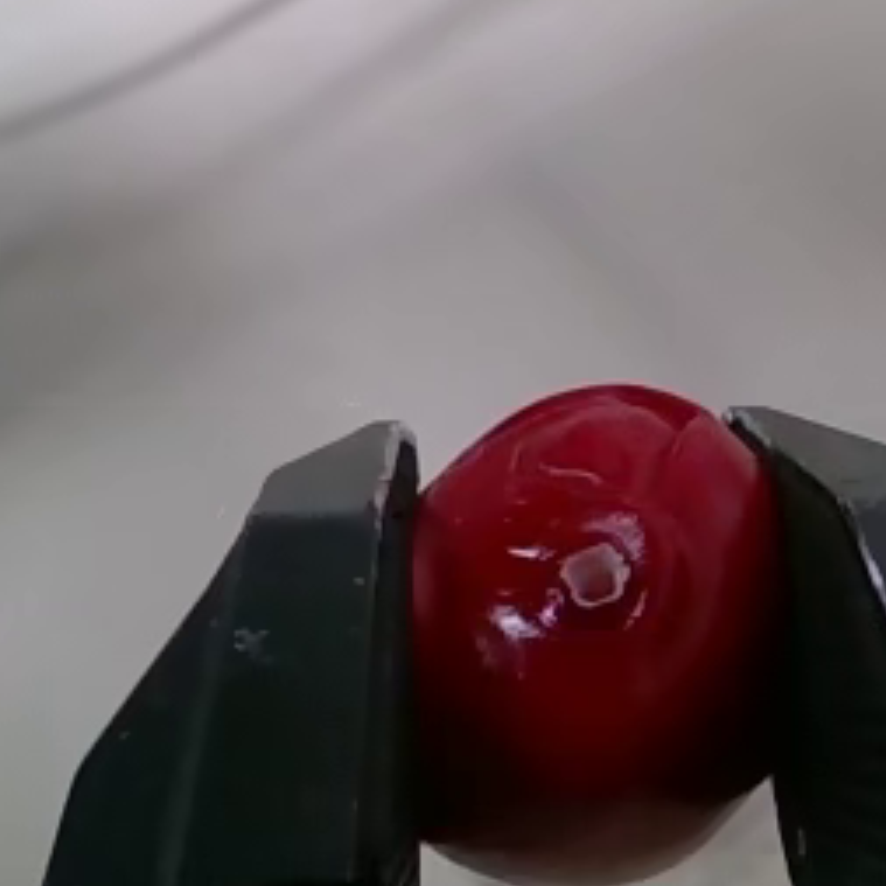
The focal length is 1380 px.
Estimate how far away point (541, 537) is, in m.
0.08
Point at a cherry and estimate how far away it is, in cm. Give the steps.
Position in the image: (590, 632)
Opposite edges: (597, 386), (597, 884)
Apparent span = 884 - 386 = 498 px
Real span ≈ 3.0 cm
Depth = focal length × real span / apparent span = 1380 × 3.0 / 498 = 8.3 cm
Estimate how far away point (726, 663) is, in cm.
7.8
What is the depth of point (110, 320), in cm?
25.9
